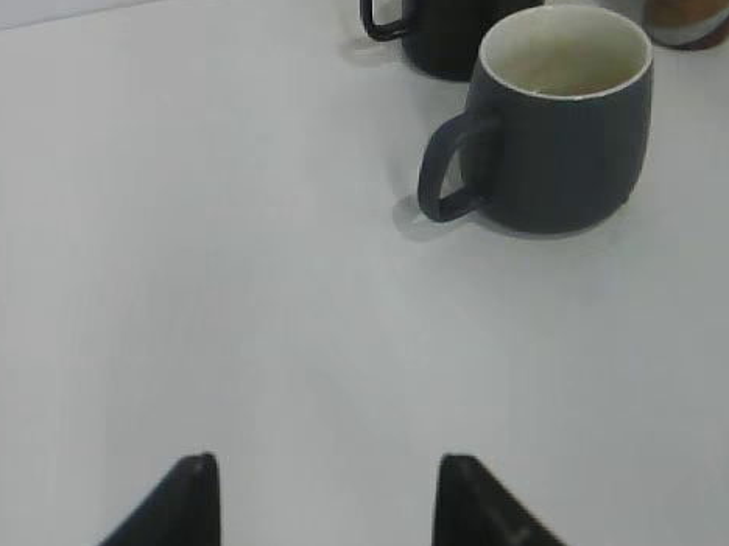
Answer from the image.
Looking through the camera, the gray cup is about 34.5 cm away.
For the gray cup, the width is 8.5 cm.
